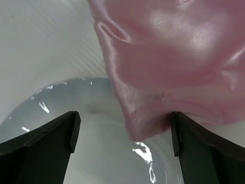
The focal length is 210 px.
- distance, fingertips to the plate seen at x=91, y=177: 9.7cm.
